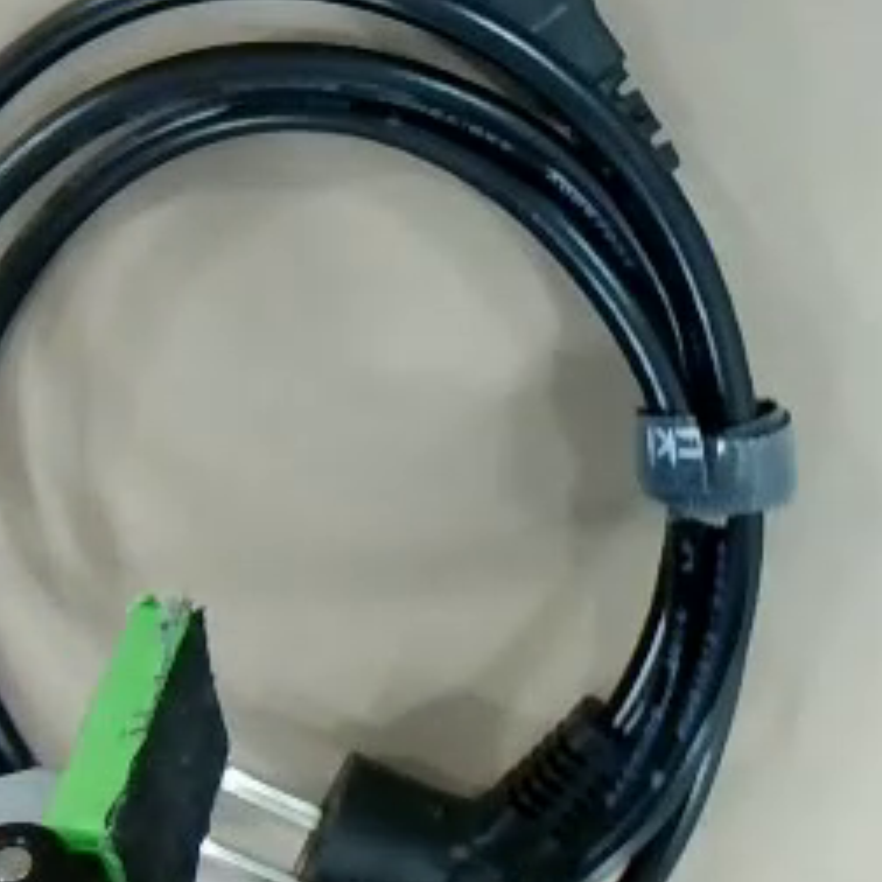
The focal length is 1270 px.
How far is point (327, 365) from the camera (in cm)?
19.5
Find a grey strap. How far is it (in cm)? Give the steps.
Pixel: (733, 474)
Edge pixels: (642, 470), (792, 457)
Size in pixels = √((792 − 642)² + (470 − 457)²) = 151 px
True size ≈ 2.0 cm
Depth = focal length × true size / size in pixels = 1270 × 2.0 / 151 = 16.8 cm
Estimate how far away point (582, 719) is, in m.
0.185
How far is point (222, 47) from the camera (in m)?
0.179
